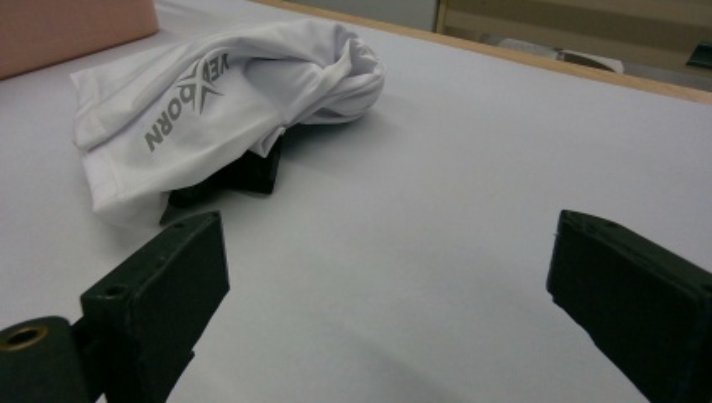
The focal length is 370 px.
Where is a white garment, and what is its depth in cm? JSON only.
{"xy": [193, 103], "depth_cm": 17.9}
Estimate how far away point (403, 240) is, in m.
0.193
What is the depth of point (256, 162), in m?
0.211
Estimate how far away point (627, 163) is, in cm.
24.8
